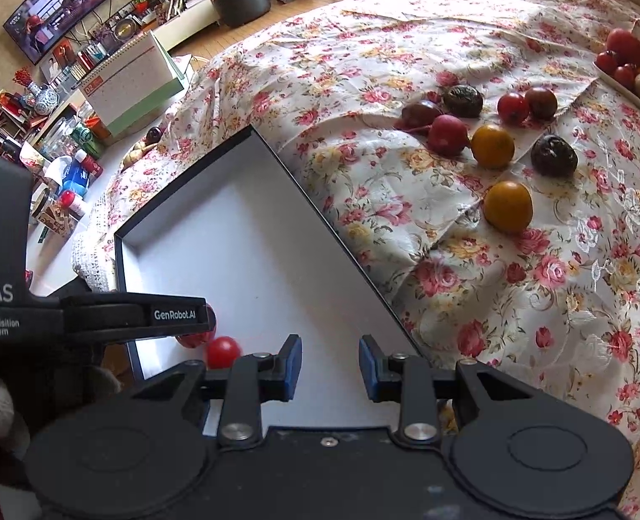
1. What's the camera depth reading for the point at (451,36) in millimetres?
309mm
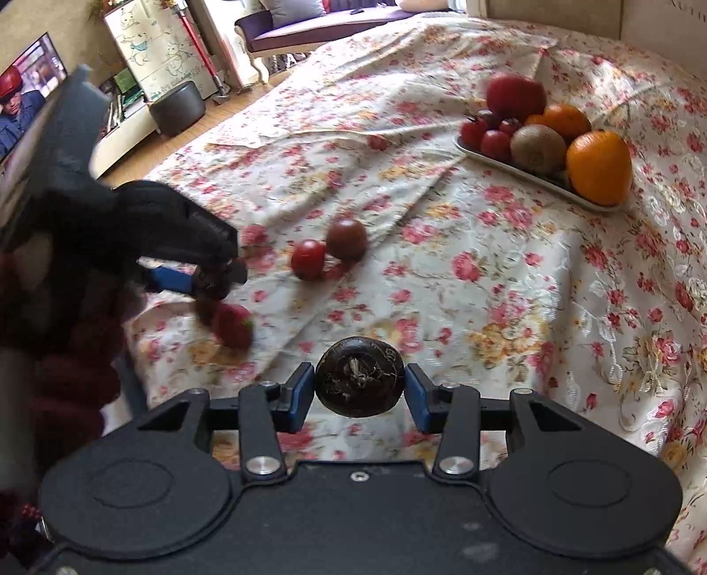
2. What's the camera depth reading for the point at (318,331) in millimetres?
244mm
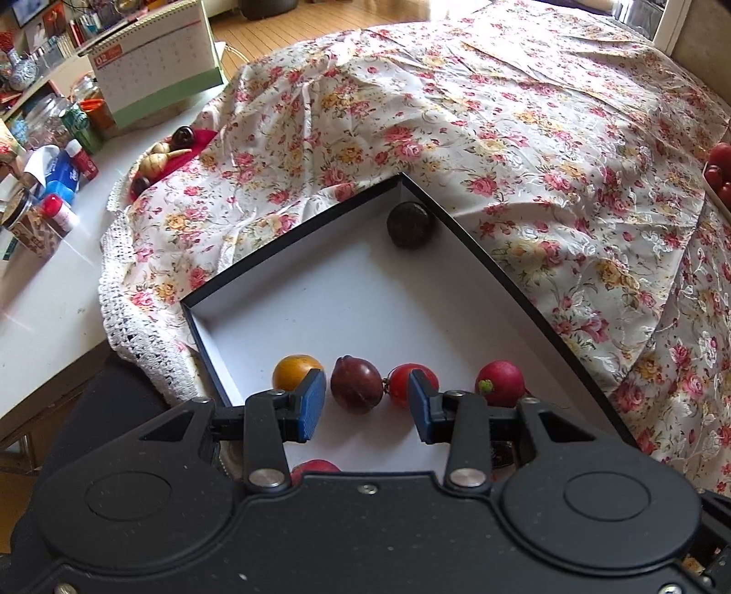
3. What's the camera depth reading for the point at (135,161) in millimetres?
456mm
